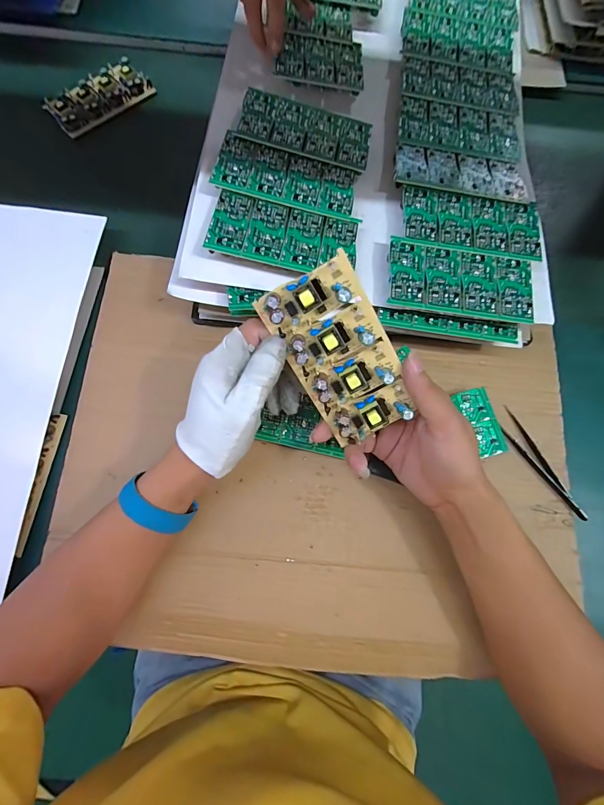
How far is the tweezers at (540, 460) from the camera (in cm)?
35.7
